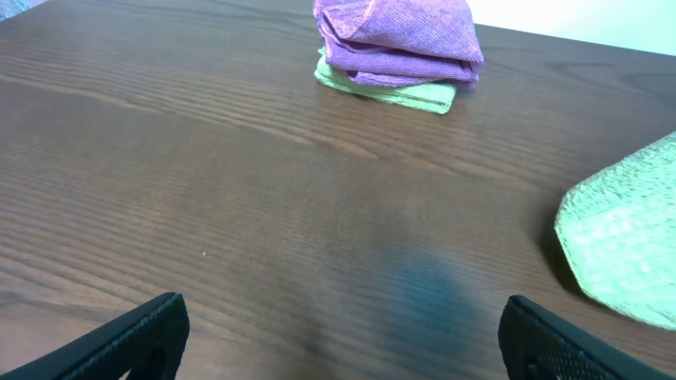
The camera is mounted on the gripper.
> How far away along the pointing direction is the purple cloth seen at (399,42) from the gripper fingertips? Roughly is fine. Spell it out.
twenty-six centimetres
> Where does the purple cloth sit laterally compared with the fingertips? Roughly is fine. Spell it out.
five centimetres right
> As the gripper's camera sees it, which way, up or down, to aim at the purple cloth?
up
